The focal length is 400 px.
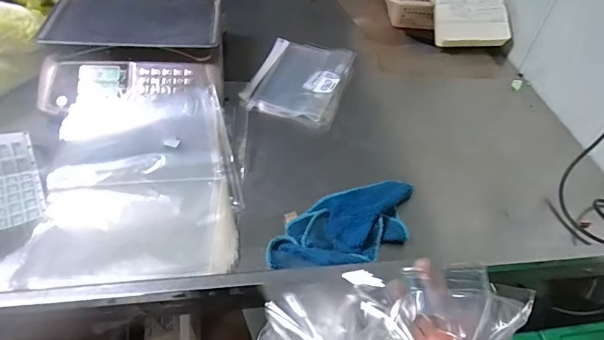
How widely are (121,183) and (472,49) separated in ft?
2.919

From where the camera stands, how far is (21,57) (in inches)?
31.14

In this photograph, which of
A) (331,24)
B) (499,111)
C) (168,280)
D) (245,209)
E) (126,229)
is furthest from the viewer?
(331,24)

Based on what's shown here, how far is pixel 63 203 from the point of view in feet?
2.042

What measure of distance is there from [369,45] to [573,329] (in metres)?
0.714

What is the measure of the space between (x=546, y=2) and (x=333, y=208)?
69.1 centimetres

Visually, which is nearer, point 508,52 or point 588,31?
point 588,31

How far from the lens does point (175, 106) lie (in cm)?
76.2

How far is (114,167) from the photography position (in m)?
0.675

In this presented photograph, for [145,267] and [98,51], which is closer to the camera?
[145,267]

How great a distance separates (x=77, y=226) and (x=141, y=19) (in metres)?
0.472

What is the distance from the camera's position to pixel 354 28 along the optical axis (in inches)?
43.34

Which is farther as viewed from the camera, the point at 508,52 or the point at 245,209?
the point at 508,52

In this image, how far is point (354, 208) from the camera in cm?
65.1

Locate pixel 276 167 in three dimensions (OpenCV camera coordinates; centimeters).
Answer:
(-4.8, -0.4, 74.2)

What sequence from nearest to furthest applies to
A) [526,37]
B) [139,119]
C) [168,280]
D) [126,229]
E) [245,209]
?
[168,280] → [126,229] → [245,209] → [139,119] → [526,37]

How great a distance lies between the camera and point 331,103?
2.735 ft

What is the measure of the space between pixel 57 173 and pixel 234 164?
28.8cm

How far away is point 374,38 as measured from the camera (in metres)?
1.063

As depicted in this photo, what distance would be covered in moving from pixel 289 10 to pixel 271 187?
2.137 ft

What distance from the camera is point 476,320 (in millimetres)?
279

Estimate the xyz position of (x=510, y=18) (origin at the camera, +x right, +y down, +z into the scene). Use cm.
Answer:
(51.5, -37.4, 99.6)

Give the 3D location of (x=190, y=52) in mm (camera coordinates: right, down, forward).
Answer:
(-224, -236, 807)
